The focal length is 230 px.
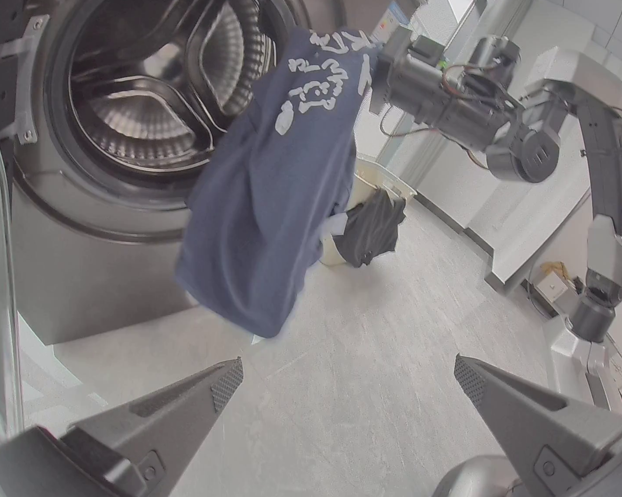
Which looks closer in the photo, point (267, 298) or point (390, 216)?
point (267, 298)

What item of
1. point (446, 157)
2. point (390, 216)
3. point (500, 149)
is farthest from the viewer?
point (446, 157)

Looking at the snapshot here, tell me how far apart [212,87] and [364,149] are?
5.031ft

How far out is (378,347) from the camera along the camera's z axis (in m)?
0.63

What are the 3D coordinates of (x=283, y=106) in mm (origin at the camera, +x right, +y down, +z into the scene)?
(-27, -123, 179)

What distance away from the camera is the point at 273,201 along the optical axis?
19.7cm

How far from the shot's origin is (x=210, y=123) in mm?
516

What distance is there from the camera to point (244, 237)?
22.0 centimetres

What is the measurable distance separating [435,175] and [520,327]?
1690mm

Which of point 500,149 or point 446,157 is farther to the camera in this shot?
point 446,157

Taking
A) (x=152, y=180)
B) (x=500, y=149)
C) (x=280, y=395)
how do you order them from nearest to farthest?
(x=500, y=149), (x=152, y=180), (x=280, y=395)

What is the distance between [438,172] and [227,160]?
246.0 centimetres

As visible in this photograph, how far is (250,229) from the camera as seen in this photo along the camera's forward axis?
21.9 cm

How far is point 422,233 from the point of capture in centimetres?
158.7

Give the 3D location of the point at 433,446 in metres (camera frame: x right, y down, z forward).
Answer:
(0.298, 0.525, 0.419)

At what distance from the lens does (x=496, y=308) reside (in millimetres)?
1173

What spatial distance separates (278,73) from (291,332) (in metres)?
0.55

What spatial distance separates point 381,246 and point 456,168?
1818 mm

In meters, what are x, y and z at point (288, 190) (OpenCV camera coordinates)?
(-0.019, -0.049, 0.191)

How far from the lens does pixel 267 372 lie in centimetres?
47.1

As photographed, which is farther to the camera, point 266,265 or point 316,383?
point 316,383

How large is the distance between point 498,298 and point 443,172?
140.1 cm

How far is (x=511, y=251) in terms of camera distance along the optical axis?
137.0cm
